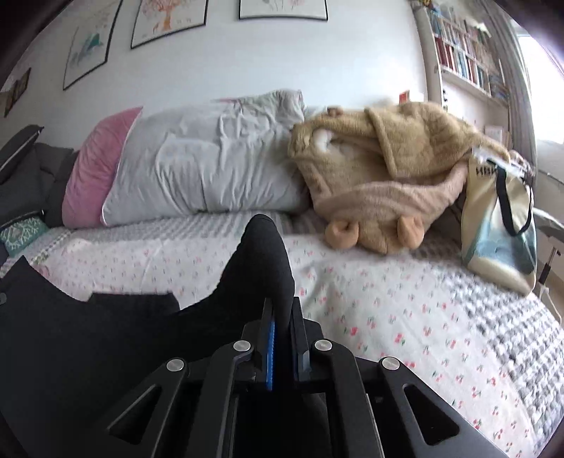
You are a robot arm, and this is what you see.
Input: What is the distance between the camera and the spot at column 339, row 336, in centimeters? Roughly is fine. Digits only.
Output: 25
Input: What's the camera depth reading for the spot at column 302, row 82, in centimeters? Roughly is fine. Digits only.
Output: 81
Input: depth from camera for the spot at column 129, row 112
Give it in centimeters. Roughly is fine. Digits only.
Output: 69
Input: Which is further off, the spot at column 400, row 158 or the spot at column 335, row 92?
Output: spot at column 335, row 92
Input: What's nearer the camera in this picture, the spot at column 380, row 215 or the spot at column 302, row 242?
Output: spot at column 380, row 215
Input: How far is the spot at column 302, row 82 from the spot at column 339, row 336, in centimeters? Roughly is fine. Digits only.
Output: 104
